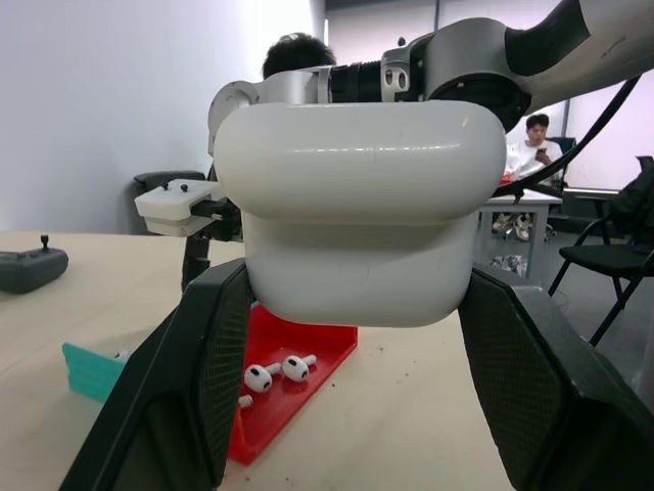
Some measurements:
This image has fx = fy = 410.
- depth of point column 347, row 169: 2.8 in.
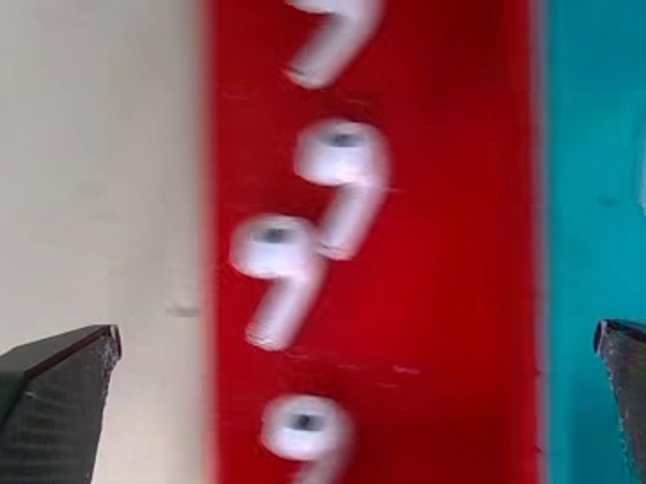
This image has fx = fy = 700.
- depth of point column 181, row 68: 7.4 in.
